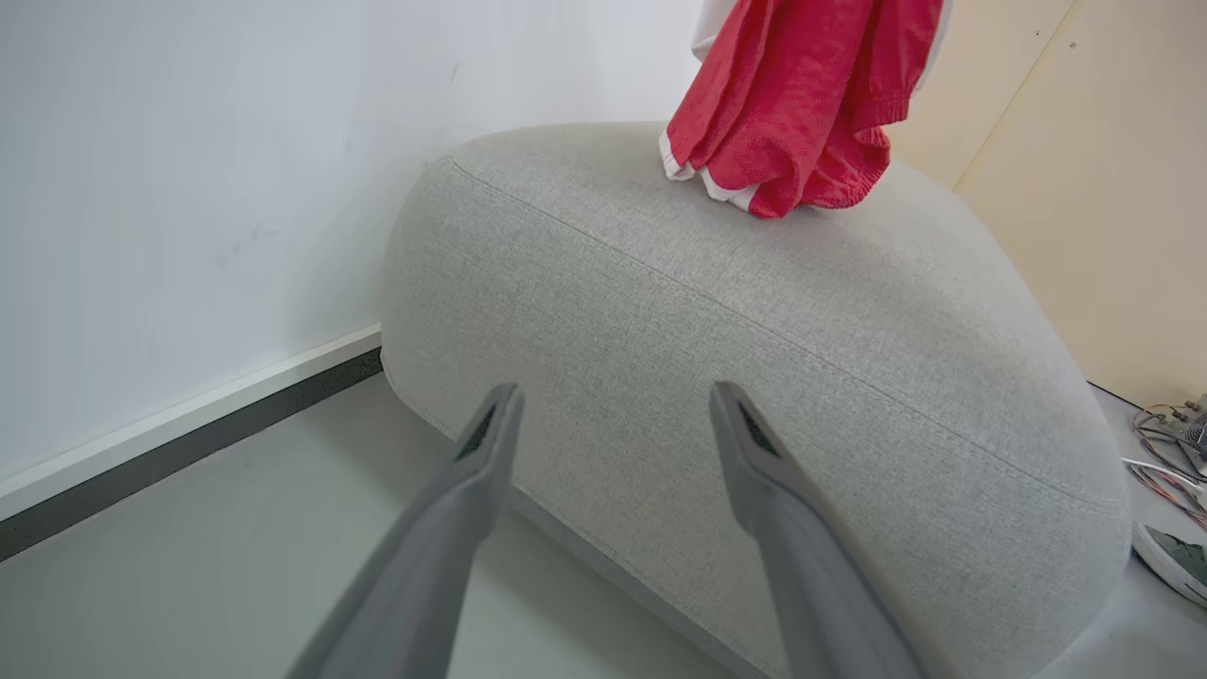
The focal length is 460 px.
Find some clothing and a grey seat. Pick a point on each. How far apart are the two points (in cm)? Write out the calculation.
Clothing: at (802, 104), depth ≈ 29.0 cm
Grey seat: at (755, 312), depth ≈ 27.2 cm
Gap in the image plane ≈ 14.0 cm
Depth gap = 29.0 − 27.2 = 1.8 cm
Straight-line distance = √(gap in the image plane² + depth gap²) = √(14.0² + 1.8²) = 14.1 cm
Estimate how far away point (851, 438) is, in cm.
24.8
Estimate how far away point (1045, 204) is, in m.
1.08
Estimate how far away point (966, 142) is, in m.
1.05
